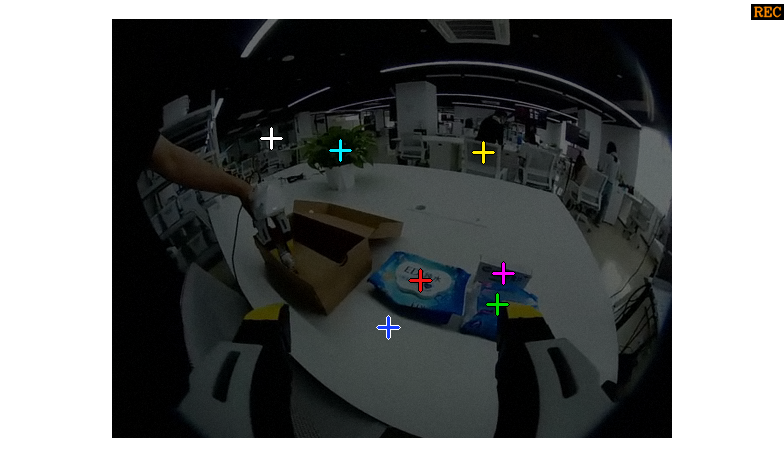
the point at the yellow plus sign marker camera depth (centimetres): 179
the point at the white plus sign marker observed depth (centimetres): 517
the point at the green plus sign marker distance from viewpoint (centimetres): 25
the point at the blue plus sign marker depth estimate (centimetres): 29
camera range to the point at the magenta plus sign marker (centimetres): 31
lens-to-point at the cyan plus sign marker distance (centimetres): 77
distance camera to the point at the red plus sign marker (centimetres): 33
